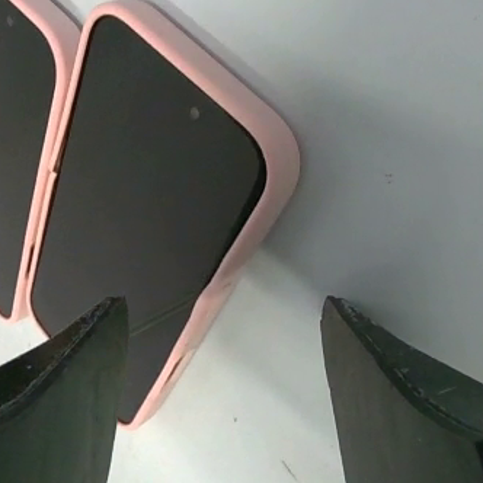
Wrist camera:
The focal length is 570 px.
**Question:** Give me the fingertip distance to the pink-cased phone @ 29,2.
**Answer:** About 11.2 centimetres.

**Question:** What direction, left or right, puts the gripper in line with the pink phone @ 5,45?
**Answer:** Left, no doubt.

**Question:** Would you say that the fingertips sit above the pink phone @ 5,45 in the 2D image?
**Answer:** No.

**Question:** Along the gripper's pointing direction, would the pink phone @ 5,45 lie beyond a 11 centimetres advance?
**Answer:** No.

